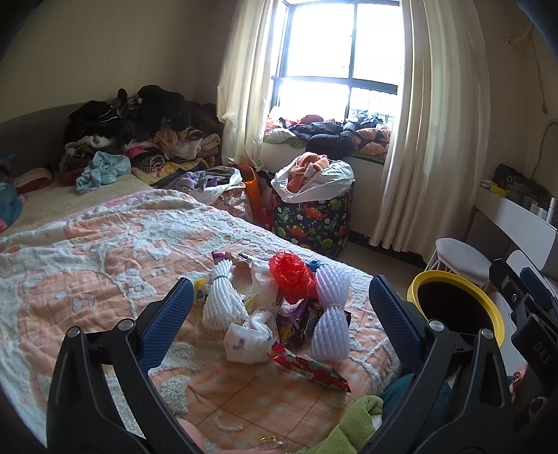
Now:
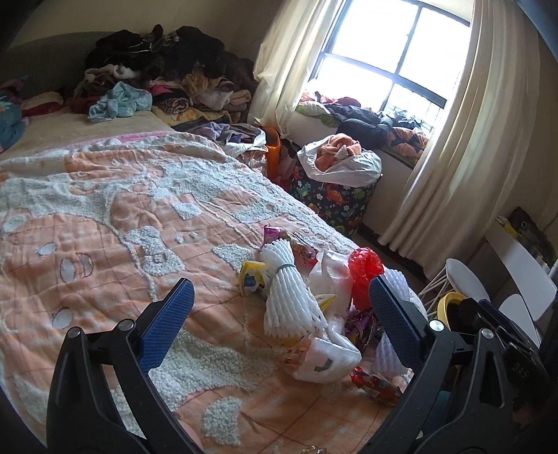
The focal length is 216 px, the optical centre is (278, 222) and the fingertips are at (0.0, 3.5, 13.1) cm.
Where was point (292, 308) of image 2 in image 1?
[217, 305]
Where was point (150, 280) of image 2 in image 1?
[131, 303]
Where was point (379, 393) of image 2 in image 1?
[314, 375]
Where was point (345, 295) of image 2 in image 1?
[271, 293]
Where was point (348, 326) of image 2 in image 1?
[283, 318]
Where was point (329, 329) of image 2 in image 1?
[250, 319]
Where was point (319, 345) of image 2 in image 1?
[233, 328]
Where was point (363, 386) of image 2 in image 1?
[292, 367]
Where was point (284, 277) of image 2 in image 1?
[214, 285]
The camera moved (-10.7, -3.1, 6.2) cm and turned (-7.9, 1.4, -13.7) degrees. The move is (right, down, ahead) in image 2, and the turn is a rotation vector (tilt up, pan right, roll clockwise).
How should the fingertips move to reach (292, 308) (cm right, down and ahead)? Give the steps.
In image 1: (217, 305)
Lens distortion: too large to triangulate
Depth by eye ≈ 18.1 cm
Right of the camera ≈ 1.2 cm
Down from the camera ≈ 7.7 cm
Offset = (right, down, depth) - fingertips = (1.2, 7.7, 18.1) - (0.0, 3.5, 13.1) = (1.2, 4.2, 5.0) cm
Between the fingers? no
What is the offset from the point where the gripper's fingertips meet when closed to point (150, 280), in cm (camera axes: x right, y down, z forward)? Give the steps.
In image 1: (131, 303)
Lens distortion: too large to triangulate
Depth by eye ≈ 19.2 cm
Right of the camera ≈ -13.6 cm
Down from the camera ≈ 6.2 cm
Offset = (right, down, depth) - fingertips = (-13.6, 6.2, 19.2) - (0.0, 3.5, 13.1) = (-13.6, 2.7, 6.1) cm
Between the fingers? no
